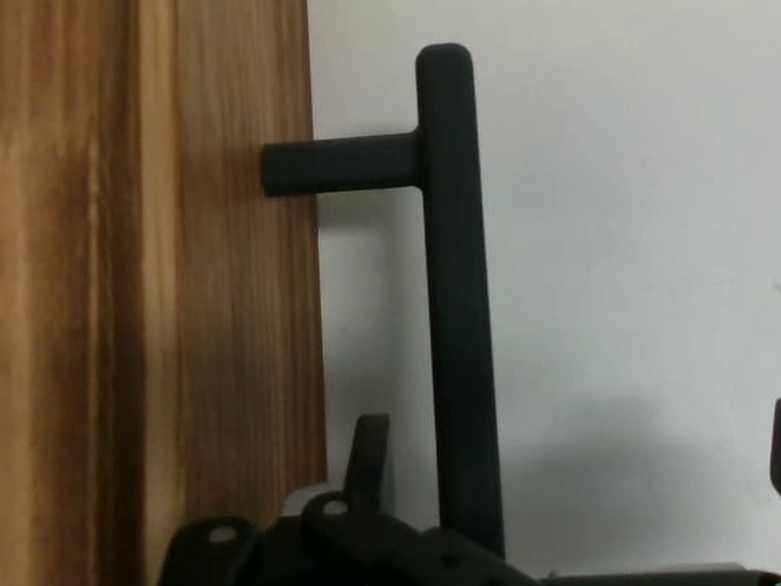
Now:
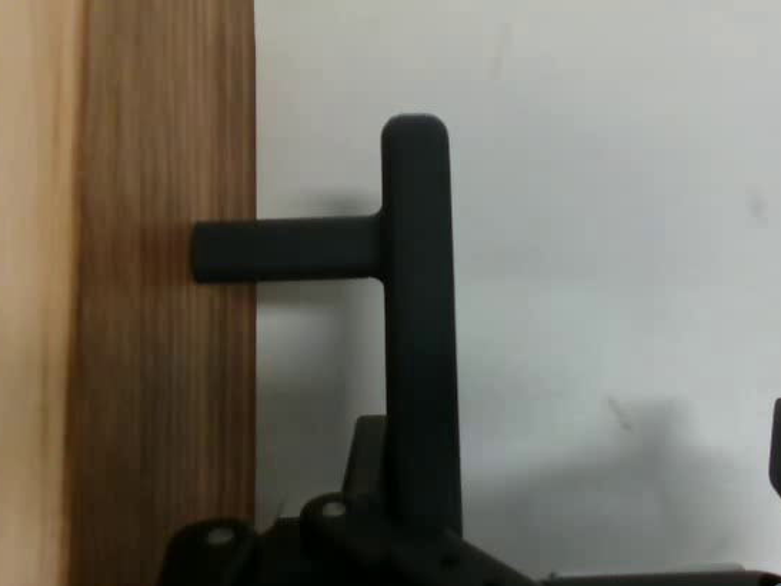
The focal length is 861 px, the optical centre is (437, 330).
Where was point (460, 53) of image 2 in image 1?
out of view
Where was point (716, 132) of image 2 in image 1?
out of view
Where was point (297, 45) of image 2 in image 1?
out of view
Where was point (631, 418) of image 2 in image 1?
out of view
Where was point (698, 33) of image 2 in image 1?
out of view
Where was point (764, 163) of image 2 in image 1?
out of view
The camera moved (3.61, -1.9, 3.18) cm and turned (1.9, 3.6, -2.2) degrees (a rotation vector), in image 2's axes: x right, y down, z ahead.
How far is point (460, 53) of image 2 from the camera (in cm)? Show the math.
Same point in image 1: out of view, so can't triangulate
Depth ≈ 24.1 cm
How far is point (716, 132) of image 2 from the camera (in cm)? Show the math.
Same point in image 1: out of view, so can't triangulate
Depth ≈ 23.3 cm
